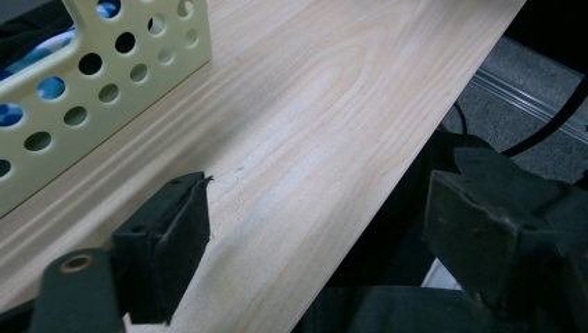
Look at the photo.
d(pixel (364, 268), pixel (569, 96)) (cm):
142.2
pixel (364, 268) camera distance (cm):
21.0
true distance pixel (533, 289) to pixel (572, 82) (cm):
157.9
